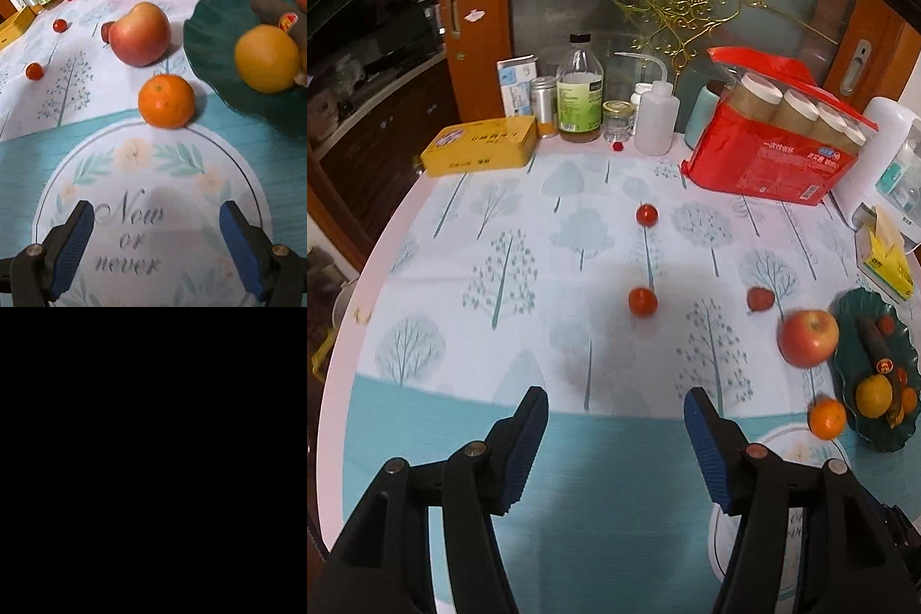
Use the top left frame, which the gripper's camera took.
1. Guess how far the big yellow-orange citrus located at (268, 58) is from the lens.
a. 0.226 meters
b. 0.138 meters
b
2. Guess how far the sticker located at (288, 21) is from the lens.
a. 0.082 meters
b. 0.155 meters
b
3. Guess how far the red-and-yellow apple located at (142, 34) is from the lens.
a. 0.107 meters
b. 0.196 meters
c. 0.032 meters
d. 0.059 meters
b
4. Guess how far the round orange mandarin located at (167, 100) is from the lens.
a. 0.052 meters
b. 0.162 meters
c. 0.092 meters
b
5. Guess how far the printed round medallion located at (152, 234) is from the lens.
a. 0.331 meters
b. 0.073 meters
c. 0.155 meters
c
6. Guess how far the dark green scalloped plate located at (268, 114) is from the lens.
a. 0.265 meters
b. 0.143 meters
b
